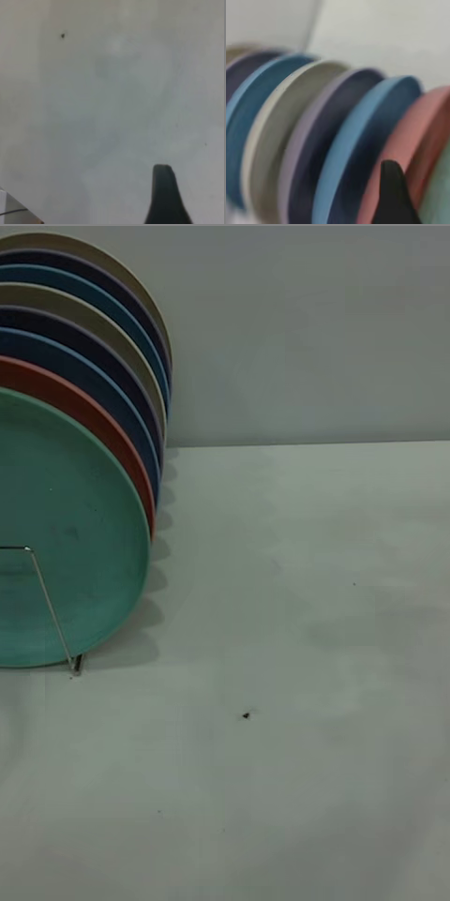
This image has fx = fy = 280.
the spot at (371, 63) range from camera: 15.2 in.
spatial distance the spot at (327, 30) to the spot at (411, 27): 5.1 in.
camera range to the spot at (327, 30): 17.2 in.
